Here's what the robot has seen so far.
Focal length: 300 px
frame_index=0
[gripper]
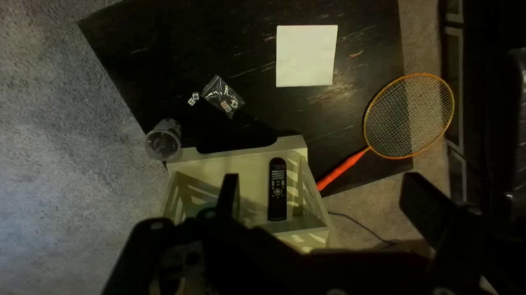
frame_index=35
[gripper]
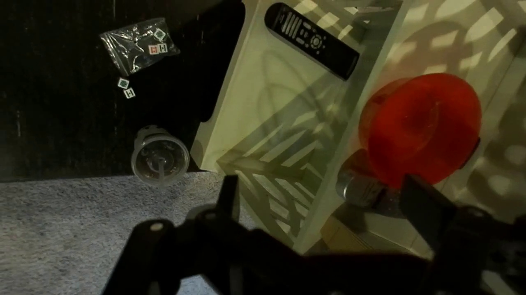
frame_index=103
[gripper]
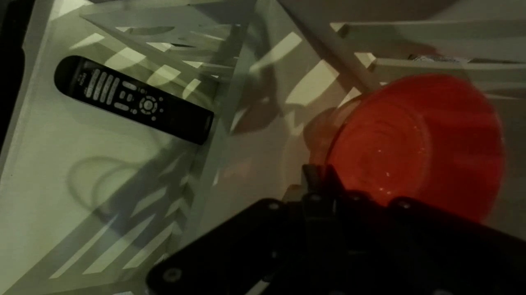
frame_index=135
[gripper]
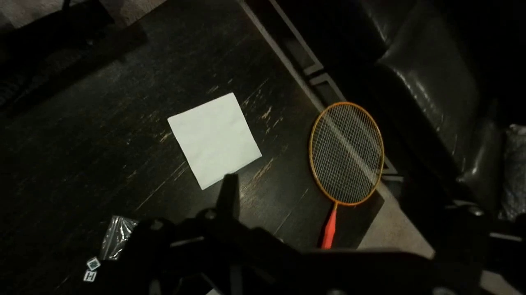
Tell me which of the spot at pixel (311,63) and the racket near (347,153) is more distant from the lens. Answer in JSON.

{"value": "spot at pixel (311,63)"}

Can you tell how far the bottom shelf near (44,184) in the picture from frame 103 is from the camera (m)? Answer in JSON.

{"value_m": 0.38}

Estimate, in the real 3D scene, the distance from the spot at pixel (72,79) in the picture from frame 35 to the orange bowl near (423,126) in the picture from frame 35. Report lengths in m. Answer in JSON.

{"value_m": 0.56}

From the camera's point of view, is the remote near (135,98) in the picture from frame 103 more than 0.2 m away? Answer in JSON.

{"value": true}

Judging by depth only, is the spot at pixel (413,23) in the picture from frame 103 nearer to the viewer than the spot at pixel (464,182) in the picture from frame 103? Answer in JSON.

{"value": true}

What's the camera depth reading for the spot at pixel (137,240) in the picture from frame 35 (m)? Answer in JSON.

{"value_m": 0.10}

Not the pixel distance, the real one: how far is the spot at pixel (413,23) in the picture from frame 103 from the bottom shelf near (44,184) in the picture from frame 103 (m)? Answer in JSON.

{"value_m": 0.43}

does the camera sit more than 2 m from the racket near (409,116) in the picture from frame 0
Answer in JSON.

{"value": false}

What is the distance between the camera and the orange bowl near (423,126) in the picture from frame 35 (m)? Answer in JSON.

{"value_m": 0.34}

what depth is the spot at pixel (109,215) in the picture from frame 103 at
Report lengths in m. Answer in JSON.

{"value_m": 0.45}

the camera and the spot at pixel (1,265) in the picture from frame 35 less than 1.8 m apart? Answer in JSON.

{"value": true}

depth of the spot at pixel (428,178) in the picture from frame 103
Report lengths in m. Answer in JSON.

{"value_m": 0.21}

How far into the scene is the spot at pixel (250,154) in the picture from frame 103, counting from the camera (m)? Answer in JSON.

{"value_m": 0.19}

